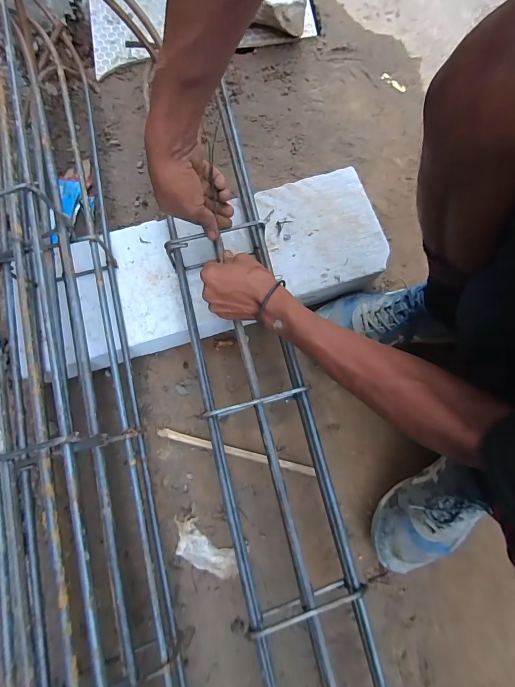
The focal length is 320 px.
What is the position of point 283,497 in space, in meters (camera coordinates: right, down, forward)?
(0.032, 0.186, 0.390)

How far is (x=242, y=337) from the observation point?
427 mm

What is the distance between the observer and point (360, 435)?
0.54 m

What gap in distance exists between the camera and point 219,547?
19.34 inches

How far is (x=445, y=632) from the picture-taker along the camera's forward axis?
47.3cm

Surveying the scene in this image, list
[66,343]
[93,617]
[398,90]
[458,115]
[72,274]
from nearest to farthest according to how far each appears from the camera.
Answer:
1. [458,115]
2. [93,617]
3. [72,274]
4. [66,343]
5. [398,90]

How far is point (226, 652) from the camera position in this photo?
0.47m

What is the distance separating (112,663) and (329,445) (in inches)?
15.55

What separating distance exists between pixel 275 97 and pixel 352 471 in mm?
755

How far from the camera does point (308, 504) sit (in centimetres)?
51.8

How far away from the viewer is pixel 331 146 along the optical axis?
65.5cm

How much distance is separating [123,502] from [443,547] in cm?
47.4

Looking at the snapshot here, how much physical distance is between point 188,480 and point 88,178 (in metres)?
0.59

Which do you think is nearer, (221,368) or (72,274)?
(72,274)

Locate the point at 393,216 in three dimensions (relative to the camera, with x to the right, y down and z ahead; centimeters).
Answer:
(26.4, -24.7, 62.6)

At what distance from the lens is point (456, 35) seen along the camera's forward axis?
71.0 cm

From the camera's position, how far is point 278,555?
1.619 feet

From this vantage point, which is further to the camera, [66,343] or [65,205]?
[65,205]

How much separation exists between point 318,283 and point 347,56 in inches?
22.63

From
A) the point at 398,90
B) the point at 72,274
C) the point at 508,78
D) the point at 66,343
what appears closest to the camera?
the point at 508,78

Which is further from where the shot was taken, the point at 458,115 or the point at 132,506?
the point at 132,506

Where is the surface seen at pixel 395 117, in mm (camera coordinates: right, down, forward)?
(288, -472, 672)

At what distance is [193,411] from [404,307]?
1.231 ft
